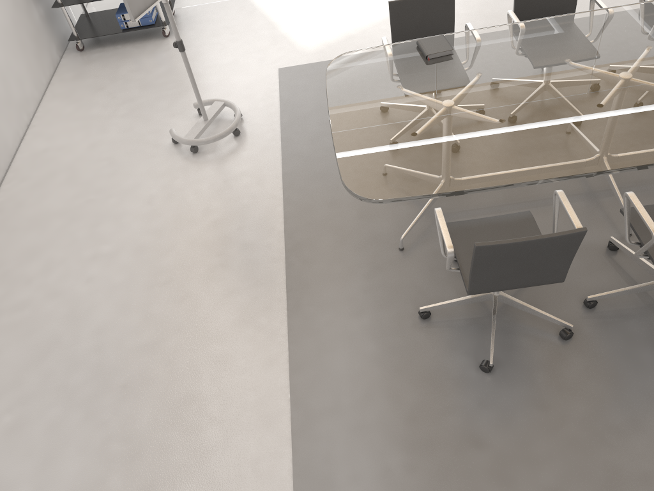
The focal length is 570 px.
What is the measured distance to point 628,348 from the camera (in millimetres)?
2641

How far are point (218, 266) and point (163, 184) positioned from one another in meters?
0.94

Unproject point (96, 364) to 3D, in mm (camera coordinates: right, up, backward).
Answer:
(-1212, -624, -2982)

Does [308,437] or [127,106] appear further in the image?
[127,106]

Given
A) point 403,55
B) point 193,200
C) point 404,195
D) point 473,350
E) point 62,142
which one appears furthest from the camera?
point 62,142

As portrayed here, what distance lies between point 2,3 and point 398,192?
156 inches

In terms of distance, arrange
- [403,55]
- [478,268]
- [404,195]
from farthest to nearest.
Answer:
[403,55] > [404,195] > [478,268]

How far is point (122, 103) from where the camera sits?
472 cm

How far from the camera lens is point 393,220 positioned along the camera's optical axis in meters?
3.39

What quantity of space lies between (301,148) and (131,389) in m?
1.97

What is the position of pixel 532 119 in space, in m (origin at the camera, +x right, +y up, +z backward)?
(0.99, 0.60, -2.72)

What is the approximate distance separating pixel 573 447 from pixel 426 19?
2.66 meters

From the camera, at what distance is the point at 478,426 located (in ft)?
8.16

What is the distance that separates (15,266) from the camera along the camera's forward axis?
11.7 ft

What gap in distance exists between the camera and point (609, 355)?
263 cm

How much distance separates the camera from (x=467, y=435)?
2.47 metres

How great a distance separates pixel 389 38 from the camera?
487cm

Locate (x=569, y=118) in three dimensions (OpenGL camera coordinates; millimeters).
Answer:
(1152, 603, -2692)

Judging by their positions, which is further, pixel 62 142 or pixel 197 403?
pixel 62 142

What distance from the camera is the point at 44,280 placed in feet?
11.3

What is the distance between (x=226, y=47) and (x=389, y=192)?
327 cm

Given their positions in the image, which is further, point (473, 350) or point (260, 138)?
point (260, 138)

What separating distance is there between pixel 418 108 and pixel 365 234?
815 millimetres
